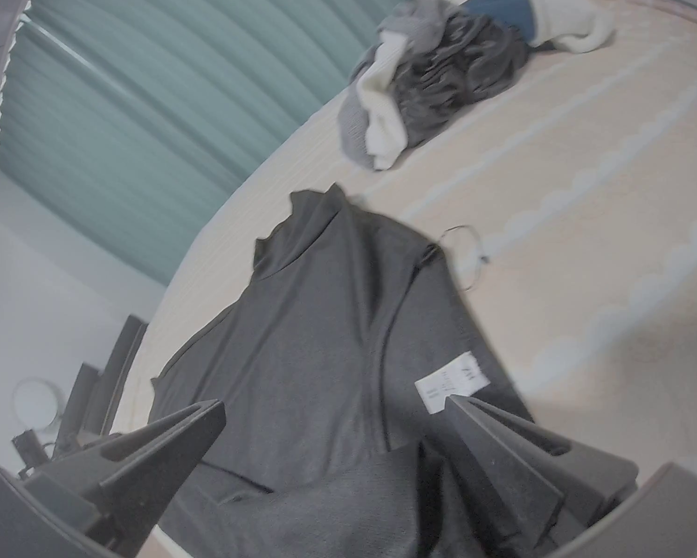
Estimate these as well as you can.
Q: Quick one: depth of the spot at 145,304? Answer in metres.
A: 2.025 m
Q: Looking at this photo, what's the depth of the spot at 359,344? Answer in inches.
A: 6.4 in
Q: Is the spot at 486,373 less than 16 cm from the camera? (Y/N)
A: Y
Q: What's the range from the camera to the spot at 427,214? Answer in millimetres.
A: 193 mm
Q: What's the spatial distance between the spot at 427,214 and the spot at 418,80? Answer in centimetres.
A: 15.6 cm
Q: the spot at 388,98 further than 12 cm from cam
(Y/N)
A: Y
